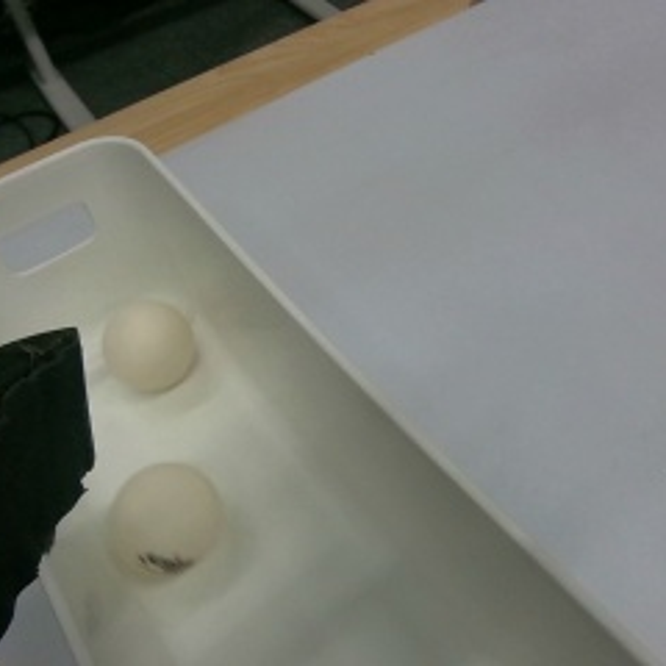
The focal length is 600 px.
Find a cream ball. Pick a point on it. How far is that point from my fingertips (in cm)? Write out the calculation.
Where the fingertips would meet: pixel (378, 373), depth ≈ 11.4 cm
Cream ball: pixel (148, 339), depth ≈ 25.6 cm
Ahead = object depth − fingertip depth = 25.6 − 11.4 = 14.2 cm
Right of the fingertips ≈ -8.5 cm
Down from the fingertips ≈ -0.5 cm
Distance = √(ahead² + right² + down²) = √(14.2² + (-8.5)² + (-0.5)²) = 16.6 cm
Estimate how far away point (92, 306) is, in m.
0.284
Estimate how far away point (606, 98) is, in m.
0.391
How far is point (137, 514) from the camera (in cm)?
21.6
